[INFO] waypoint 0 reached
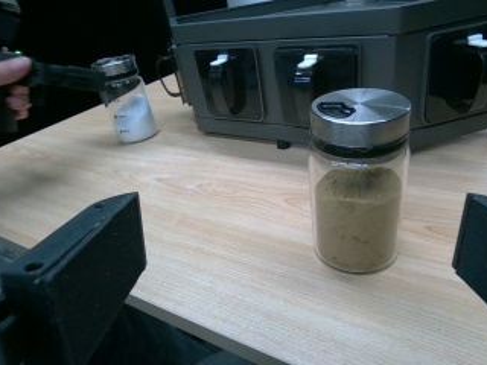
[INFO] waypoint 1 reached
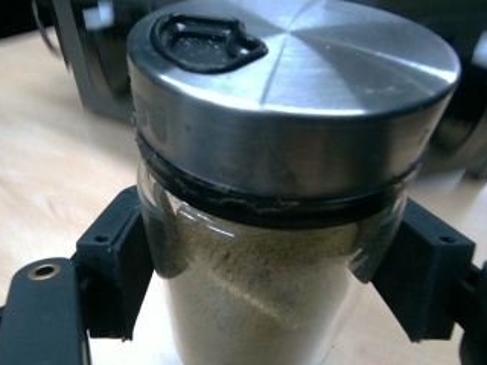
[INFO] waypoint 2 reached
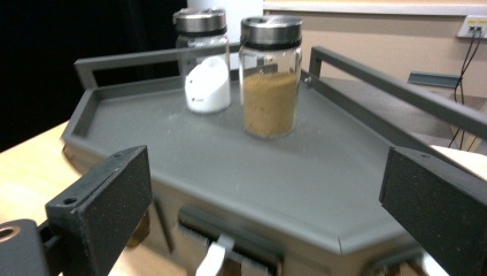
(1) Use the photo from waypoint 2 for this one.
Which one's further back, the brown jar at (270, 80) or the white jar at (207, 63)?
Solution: The white jar.
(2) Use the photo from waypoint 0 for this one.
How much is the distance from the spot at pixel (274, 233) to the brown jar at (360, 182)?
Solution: 3.8 inches.
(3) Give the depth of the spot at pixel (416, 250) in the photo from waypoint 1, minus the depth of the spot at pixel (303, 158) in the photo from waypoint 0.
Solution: -10.6 inches.
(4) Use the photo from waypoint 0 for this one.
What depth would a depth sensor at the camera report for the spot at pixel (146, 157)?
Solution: 16.2 inches.
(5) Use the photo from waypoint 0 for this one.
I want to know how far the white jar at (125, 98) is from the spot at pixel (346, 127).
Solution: 13.8 inches.
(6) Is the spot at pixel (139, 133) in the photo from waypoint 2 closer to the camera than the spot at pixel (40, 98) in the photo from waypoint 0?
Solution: Yes.
